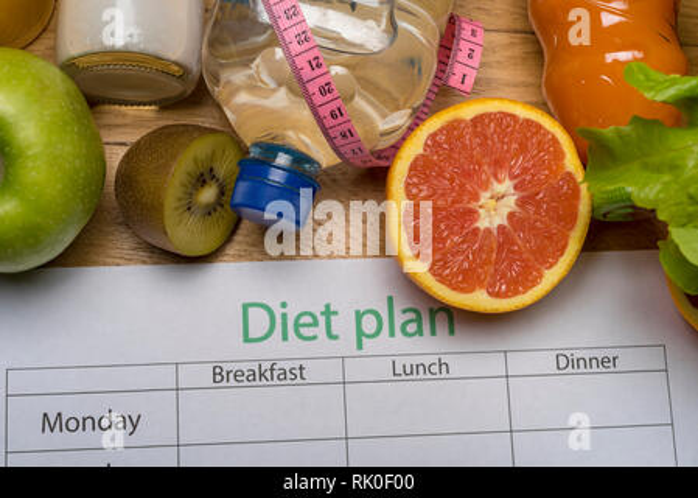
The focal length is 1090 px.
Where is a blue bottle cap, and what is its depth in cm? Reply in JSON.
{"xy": [275, 187], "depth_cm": 39.9}
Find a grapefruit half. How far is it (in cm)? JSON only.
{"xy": [488, 204], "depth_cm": 41.7}
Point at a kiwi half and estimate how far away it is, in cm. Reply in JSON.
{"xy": [181, 189], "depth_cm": 40.4}
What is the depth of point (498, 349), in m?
0.436
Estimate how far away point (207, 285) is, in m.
0.434
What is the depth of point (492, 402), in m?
0.435
